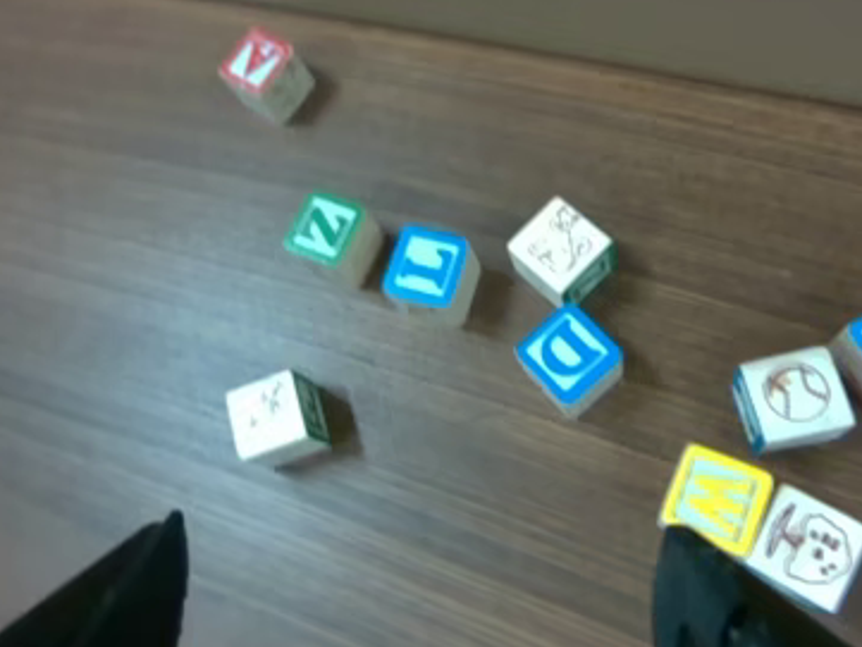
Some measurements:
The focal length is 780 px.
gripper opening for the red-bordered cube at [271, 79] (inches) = 1.6
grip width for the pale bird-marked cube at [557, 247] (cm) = 3.7
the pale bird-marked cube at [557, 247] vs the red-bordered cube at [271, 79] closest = pale bird-marked cube
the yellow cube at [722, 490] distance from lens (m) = 0.263
